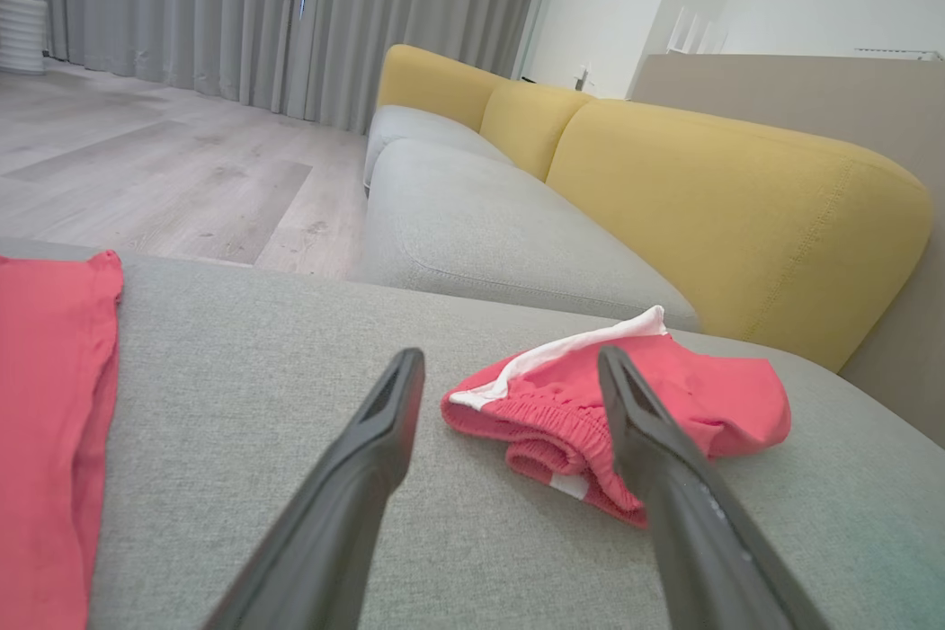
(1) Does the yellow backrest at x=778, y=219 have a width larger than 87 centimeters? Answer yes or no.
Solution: No
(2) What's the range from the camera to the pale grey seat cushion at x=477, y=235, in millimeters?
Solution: 696 millimeters
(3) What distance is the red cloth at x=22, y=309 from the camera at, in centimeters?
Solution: 23.7 centimeters
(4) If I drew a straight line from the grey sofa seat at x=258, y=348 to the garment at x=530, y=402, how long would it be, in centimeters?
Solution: 17.3 centimeters
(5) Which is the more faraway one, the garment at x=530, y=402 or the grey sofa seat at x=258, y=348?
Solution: The grey sofa seat
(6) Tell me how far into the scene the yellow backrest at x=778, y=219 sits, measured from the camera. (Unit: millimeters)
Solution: 730 millimeters
